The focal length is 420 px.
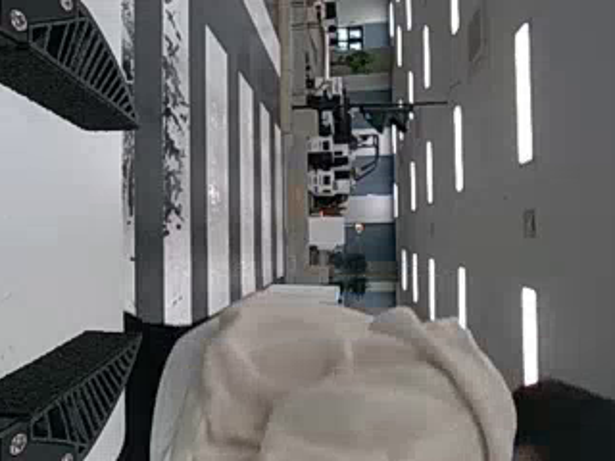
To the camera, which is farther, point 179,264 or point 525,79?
point 525,79

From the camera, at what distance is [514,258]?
4.284 meters

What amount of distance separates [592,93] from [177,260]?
2.971 meters

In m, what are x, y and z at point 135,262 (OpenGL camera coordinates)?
(-0.874, -0.161, -2.072)

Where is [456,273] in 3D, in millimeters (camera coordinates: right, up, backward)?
(2306, -673, -6612)

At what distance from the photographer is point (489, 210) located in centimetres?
504.2

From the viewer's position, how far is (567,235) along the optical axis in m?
3.222

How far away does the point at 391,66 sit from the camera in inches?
449.89

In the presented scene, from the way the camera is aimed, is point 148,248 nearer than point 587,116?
Yes

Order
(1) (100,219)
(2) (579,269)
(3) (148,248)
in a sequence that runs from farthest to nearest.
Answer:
(2) (579,269)
(3) (148,248)
(1) (100,219)

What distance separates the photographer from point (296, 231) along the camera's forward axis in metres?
7.364

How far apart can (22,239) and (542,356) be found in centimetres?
409.8

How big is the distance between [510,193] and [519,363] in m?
1.697

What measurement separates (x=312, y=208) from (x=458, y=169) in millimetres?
4116

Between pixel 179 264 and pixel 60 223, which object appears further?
pixel 179 264

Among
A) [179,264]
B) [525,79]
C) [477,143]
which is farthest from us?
[477,143]

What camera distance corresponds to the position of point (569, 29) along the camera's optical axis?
315.6 centimetres

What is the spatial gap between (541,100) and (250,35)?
2987 millimetres

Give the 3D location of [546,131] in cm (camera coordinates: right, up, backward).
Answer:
(197.5, 82.2, -353.2)

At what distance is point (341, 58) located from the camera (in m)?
11.677

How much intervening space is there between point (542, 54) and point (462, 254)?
127.96 inches

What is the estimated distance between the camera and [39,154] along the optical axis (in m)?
0.456

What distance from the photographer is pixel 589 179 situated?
9.603 ft
